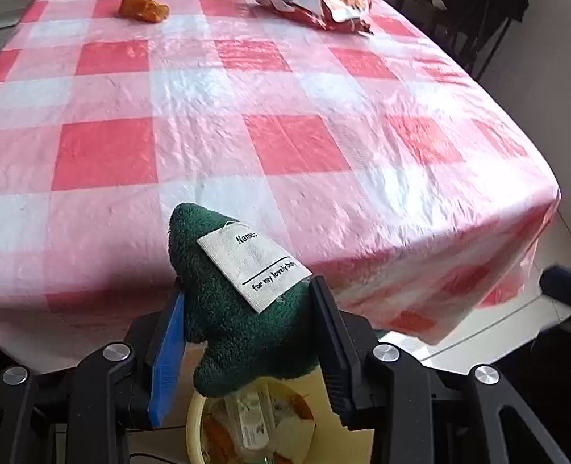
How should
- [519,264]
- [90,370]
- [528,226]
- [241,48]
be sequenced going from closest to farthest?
[90,370]
[241,48]
[528,226]
[519,264]

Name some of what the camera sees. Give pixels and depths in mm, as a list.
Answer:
- red snack wrapper (334, 5): 310 mm
- checked table (226, 124): 199 mm
- dark green plush toy (244, 317): 101 mm

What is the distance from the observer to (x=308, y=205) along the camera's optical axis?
179 millimetres

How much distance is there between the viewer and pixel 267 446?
423 mm

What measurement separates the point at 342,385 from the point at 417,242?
0.432 feet

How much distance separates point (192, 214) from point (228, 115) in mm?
108

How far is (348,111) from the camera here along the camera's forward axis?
9.44 inches

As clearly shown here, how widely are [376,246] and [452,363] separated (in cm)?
62.5

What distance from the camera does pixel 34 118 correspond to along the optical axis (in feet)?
0.528

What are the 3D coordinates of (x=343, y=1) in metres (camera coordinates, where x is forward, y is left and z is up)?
(0.313, -0.069, 0.242)

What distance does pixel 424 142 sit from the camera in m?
0.243

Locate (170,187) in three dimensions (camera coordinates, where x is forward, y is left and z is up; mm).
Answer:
(162, 55, 21)

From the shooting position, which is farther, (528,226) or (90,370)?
(528,226)

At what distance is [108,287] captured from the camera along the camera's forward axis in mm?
128

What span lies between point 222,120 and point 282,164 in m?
0.047

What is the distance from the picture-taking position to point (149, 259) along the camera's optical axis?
13.9 centimetres

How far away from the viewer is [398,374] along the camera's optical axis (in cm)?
7.3

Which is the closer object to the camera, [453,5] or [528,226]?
[528,226]
